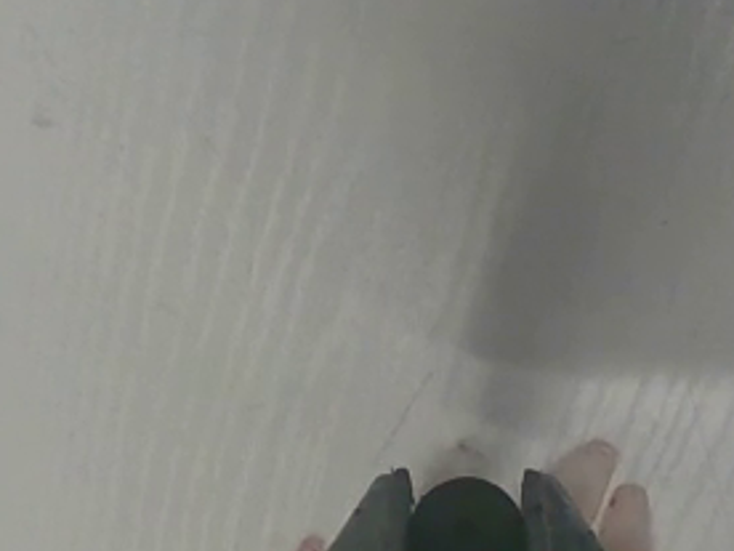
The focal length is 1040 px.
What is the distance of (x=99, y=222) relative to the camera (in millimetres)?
184

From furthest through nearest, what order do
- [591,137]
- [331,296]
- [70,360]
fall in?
1. [70,360]
2. [331,296]
3. [591,137]

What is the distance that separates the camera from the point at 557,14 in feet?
0.48

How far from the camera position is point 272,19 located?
0.528 feet

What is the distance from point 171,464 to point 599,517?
0.268ft

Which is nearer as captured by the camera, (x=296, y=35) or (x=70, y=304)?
(x=296, y=35)

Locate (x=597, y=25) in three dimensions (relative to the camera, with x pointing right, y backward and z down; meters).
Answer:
(0.032, -0.146, -0.035)

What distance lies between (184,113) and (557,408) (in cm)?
7.7

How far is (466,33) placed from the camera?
0.499 feet

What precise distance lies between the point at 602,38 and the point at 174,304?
87 millimetres

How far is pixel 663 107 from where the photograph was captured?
0.15 metres

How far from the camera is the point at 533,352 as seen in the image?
0.17 metres

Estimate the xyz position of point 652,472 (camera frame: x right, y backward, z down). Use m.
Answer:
(0.048, -0.169, 0.033)

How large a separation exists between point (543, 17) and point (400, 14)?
0.83 inches

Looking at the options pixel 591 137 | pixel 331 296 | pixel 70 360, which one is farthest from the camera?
pixel 70 360

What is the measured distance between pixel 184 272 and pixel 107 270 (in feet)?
0.05

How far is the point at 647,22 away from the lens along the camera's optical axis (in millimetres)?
143

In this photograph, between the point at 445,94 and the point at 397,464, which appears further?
the point at 397,464

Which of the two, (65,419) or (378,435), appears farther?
(65,419)

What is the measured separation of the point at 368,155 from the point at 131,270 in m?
0.05

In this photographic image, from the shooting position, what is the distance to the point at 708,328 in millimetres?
157

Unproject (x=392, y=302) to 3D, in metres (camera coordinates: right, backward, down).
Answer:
(0.004, -0.172, 0.005)

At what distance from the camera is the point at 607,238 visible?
0.16m
